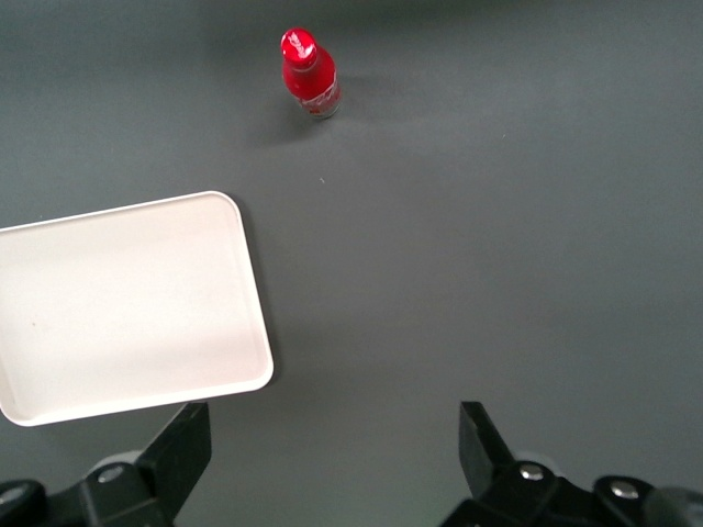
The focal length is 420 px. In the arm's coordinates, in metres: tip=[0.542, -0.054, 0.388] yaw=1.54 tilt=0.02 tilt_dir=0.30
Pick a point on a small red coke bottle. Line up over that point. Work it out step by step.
Small red coke bottle: at (309, 65)
Where the gripper would land: (348, 259)
Gap right in the picture ≈ -0.025 m
Gap up in the picture ≈ 0.190 m
Picture right, in the arm's axes = (cos(yaw), sin(yaw)) = (cos(1.54), sin(1.54)) = (0.031, 1.000)
Picture up, in the arm's axes = (-sin(yaw), cos(yaw)) = (-1.000, 0.031)
Move = gap right · picture right + gap up · picture up = -0.025 · (0.031, 1.000) + 0.190 · (-1.000, 0.031) = (-0.191, -0.019) m
Target = tip + move = (0.542, -0.054) + (-0.191, -0.019) = (0.351, -0.073) m
Distance to move = √((-0.191)² + (-0.019)²) = 0.192 m
Lined up before the move (within 0.02 m)? 0.192 ≥ 0.02, so no
